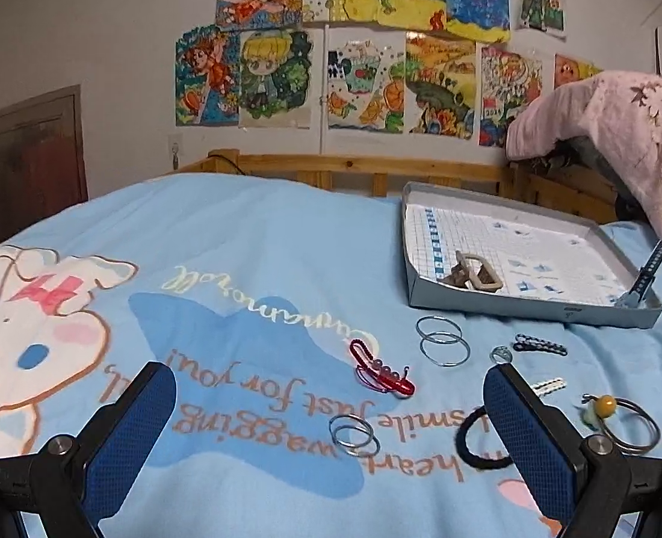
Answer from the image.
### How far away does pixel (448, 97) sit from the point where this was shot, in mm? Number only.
1146

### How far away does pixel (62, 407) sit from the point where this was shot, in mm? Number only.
156

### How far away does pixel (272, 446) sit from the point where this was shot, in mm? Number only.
191

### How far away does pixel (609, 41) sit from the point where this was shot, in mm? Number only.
978

